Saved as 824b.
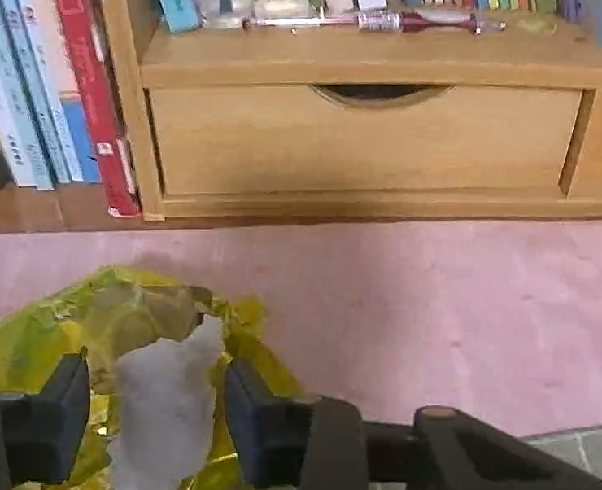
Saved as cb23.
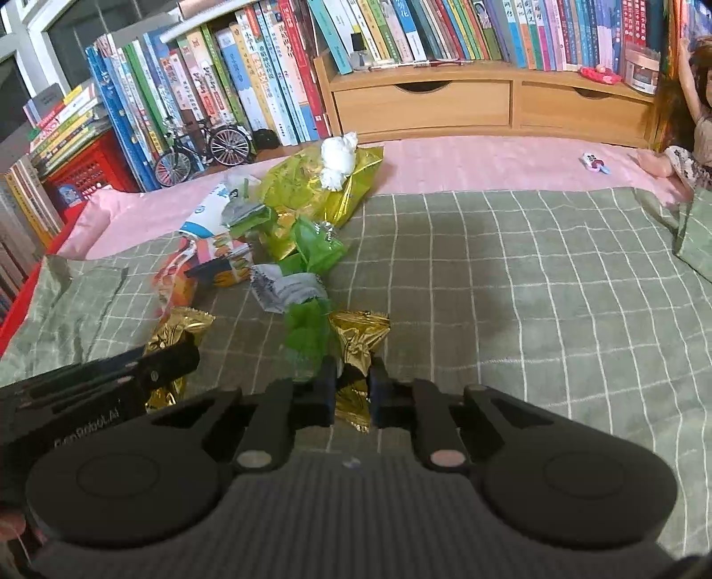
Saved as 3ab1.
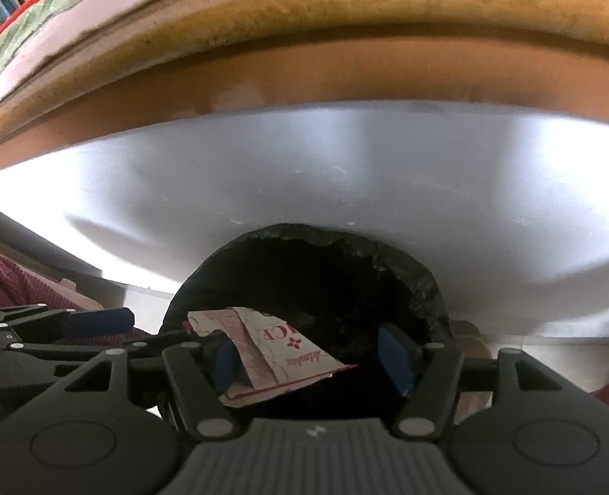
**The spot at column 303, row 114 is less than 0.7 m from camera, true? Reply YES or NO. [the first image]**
YES

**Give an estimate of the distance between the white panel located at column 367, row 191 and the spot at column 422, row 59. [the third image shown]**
That's roughly 0.122 m.

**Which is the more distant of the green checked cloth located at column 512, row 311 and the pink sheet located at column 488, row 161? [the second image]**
The pink sheet.

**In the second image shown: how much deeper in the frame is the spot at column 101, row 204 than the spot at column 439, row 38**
About 0.101 m.

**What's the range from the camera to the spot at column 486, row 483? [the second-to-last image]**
I'd estimate 0.046 m.

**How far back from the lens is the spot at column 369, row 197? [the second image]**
Maybe 0.318 m.

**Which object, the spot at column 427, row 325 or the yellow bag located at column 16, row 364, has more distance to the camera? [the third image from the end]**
The spot at column 427, row 325 is the farther one.

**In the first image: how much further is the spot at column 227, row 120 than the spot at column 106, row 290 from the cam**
0.079 m.

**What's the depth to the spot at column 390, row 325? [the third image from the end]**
Roughly 0.267 m.

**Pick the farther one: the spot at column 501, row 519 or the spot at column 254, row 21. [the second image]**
The spot at column 254, row 21 is farther.

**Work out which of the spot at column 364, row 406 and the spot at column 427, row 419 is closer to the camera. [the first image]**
That's the spot at column 427, row 419.

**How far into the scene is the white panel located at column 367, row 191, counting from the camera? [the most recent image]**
Depth: 0.212 m.

